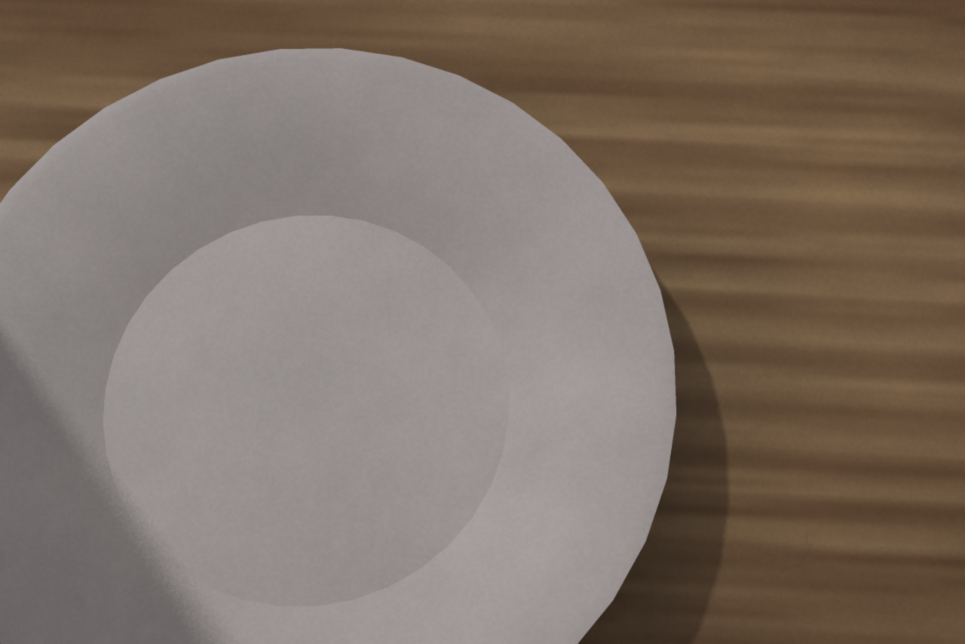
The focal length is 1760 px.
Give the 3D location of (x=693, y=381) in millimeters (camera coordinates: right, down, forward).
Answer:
(42, 12, 347)

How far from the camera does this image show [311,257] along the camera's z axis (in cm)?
35.4

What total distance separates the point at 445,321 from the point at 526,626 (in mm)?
65

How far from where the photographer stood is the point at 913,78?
1.204ft

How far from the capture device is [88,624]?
0.322 m

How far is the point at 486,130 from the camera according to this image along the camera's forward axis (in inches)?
13.77

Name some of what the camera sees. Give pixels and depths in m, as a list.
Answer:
- plate [323,368]: 0.346 m

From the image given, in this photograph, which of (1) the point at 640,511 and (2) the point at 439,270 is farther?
(2) the point at 439,270

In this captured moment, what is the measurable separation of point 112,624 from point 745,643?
118 millimetres

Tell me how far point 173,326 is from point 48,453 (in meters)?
0.035

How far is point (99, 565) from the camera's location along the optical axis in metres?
0.329

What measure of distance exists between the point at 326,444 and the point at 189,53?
9.3cm

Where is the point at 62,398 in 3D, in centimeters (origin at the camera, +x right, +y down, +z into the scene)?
(-8.1, 1.5, 34.1)

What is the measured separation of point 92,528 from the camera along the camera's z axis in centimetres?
33.3

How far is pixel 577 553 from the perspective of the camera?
12.70 inches

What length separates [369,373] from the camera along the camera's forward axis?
345 mm

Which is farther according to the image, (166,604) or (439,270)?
(439,270)

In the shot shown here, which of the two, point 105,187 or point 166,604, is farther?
point 105,187
